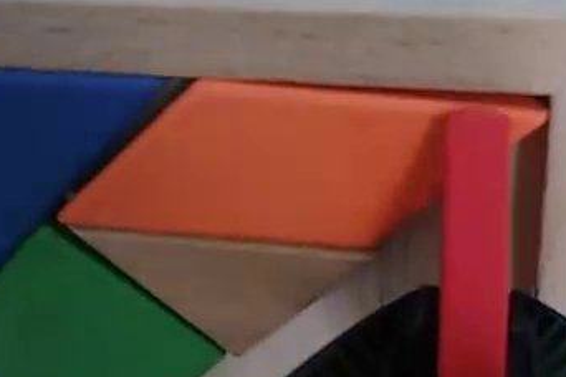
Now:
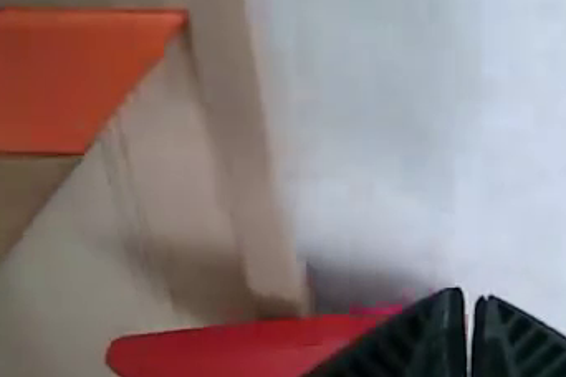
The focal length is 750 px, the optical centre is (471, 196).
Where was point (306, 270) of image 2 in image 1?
out of view
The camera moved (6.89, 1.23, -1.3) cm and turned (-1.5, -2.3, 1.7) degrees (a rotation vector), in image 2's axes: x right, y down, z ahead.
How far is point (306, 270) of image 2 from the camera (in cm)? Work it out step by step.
Same point in image 1: out of view, so can't triangulate
Depth ≈ 15.9 cm
